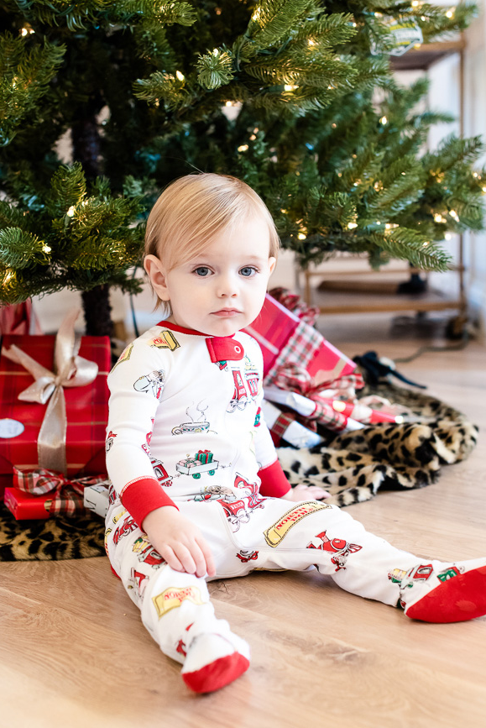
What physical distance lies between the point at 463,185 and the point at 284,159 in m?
0.37

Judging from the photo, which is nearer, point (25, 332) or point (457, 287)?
point (25, 332)

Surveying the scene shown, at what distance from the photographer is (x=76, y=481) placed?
1.22m

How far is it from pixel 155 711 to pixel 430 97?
291 centimetres

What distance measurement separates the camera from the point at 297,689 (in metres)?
0.75

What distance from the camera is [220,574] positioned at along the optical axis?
3.25 feet

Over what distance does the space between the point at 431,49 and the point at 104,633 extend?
82.7 inches

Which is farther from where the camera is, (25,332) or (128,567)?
(25,332)

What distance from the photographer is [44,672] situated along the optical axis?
0.81 m

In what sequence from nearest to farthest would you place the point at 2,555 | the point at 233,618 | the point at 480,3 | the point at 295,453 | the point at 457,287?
the point at 233,618 → the point at 2,555 → the point at 295,453 → the point at 480,3 → the point at 457,287

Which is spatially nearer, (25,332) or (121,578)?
(121,578)

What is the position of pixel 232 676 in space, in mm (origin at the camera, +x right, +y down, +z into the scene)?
(-11, 304, 749)

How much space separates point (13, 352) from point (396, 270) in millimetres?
1438

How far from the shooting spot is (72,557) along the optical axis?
42.8 inches

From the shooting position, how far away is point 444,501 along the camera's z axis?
1.23m

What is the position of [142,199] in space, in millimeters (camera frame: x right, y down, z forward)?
(-185, -302, 1420)

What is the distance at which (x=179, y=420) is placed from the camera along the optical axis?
1.03m

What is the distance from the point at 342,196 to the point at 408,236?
0.15m

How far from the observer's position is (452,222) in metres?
1.61

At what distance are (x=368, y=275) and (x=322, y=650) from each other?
2.43m

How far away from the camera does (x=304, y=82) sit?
1194 millimetres

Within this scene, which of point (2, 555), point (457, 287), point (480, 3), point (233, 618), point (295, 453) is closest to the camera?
point (233, 618)

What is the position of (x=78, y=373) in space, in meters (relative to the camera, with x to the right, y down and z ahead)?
(-0.27, 0.02, 1.28)
